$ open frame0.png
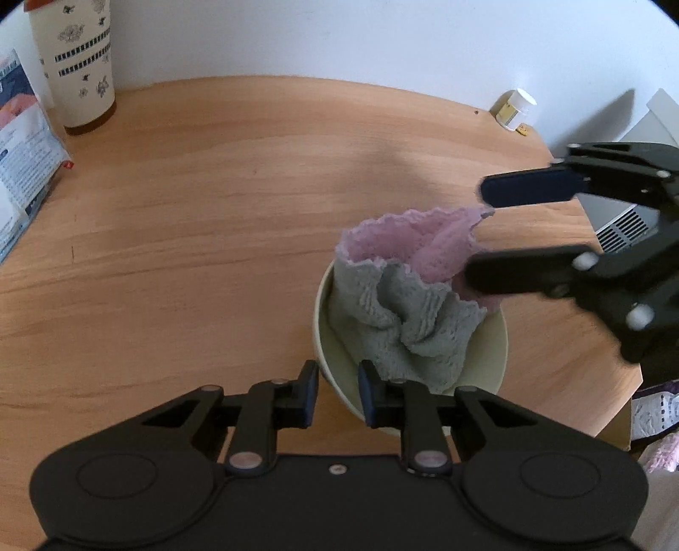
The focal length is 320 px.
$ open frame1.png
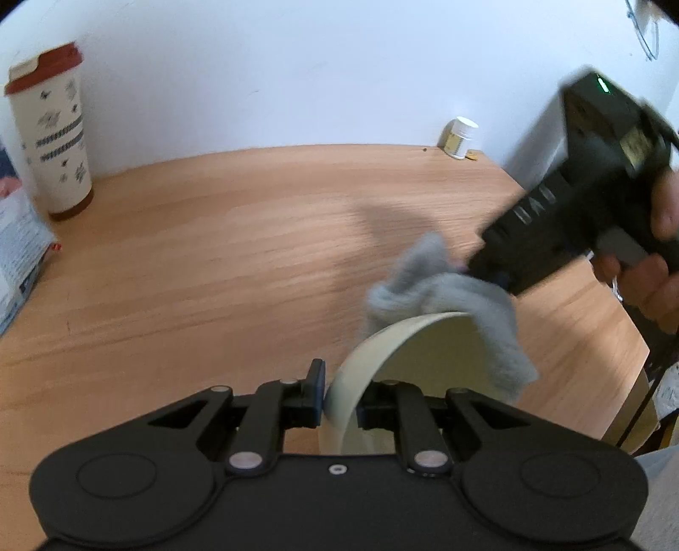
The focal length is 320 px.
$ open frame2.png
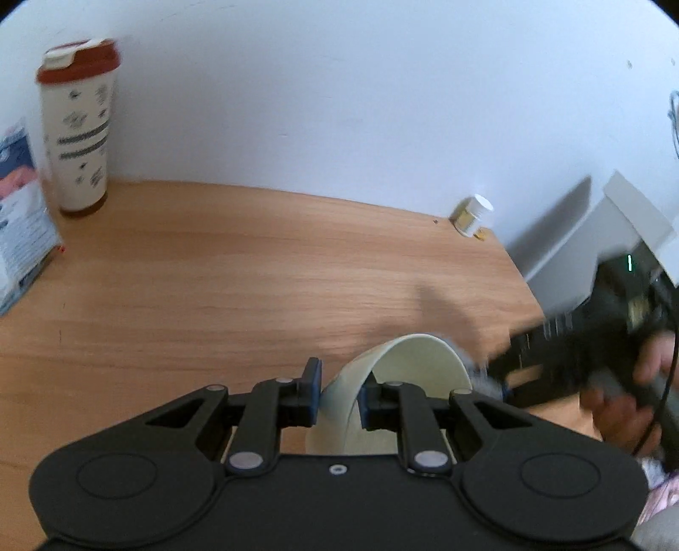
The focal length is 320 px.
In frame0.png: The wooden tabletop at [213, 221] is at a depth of 21.0 centimetres.
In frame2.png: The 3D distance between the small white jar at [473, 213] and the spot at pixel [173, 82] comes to 46.9 centimetres.
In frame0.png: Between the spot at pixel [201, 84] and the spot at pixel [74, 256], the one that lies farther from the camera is the spot at pixel [201, 84].
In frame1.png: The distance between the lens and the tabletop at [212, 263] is 24.7 centimetres.
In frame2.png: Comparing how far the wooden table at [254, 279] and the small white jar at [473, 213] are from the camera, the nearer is the wooden table.
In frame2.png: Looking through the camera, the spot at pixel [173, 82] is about 23.1 centimetres away.
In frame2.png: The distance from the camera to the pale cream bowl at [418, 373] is 16.6 centimetres.
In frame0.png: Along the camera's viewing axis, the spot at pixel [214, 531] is 3.8 centimetres out.
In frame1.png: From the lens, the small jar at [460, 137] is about 43.2 centimetres away.
